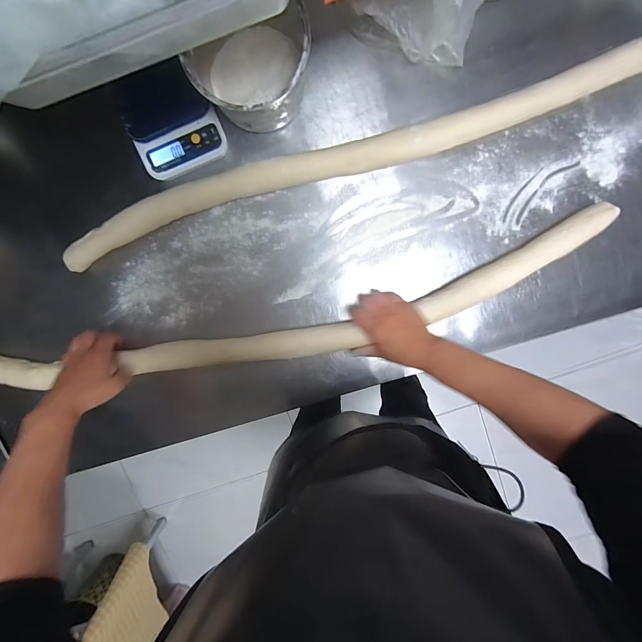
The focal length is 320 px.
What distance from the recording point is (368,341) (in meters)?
0.504

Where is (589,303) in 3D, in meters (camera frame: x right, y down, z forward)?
(0.448, -0.030, 0.539)

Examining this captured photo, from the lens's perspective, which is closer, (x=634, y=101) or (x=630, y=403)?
(x=634, y=101)

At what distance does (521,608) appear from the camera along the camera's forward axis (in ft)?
0.601

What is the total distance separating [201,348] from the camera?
1.743 ft

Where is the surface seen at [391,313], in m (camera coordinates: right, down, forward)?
(0.105, -0.012, 0.485)

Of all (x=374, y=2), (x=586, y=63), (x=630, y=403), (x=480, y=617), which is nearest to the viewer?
(x=480, y=617)

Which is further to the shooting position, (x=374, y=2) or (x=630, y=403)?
(x=630, y=403)

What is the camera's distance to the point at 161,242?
1.781 ft

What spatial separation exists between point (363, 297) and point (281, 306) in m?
0.142

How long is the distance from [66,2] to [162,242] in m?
0.344

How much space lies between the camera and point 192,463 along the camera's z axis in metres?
1.617

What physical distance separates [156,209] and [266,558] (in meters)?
0.478

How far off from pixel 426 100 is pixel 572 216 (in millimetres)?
301

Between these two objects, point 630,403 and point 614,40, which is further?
point 630,403

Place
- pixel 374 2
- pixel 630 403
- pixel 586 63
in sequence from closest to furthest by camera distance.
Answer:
pixel 374 2
pixel 586 63
pixel 630 403

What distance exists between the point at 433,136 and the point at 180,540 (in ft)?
6.033

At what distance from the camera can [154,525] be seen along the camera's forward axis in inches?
57.88

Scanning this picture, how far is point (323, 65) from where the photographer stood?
19.73 inches

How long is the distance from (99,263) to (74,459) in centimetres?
33.2

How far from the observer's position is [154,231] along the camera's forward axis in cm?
52.6

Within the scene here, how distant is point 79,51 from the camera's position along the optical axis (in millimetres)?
225

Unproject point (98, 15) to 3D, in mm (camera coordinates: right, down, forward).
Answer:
(-162, -222, 233)
